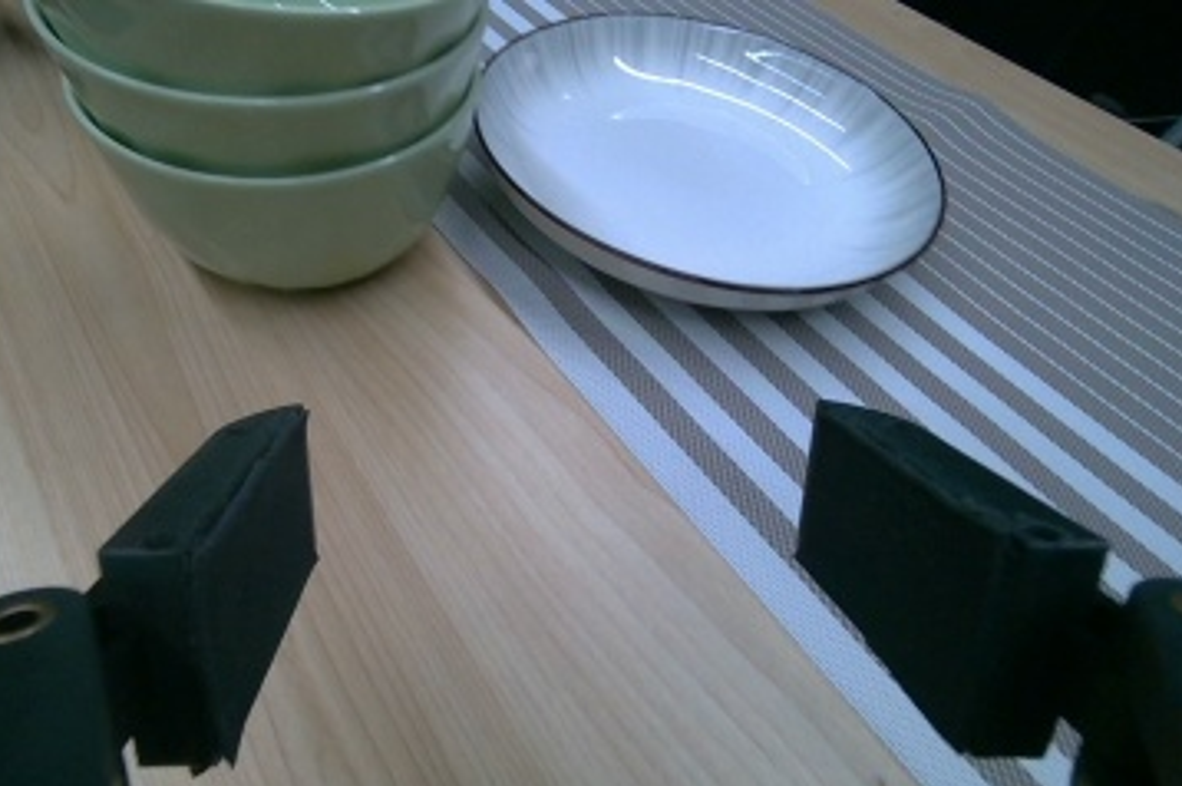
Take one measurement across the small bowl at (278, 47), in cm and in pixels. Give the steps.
Actual size ≈ 9.0 cm
Opposite edges: (70, 47), (447, 47)
Apparent size = 447 − 70 = 377 px
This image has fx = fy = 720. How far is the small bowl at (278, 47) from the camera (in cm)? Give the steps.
Depth = focal length × actual size ÷ apparent size = 720 × 9.0 ÷ 377 = 17.2 cm
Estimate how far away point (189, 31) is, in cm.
15.3
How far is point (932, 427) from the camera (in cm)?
23.7
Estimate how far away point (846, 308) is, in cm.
26.8
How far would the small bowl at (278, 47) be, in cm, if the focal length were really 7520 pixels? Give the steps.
Depth = focal length × actual size ÷ apparent size = 7520 × 9.0 ÷ 377 = 179.5 cm
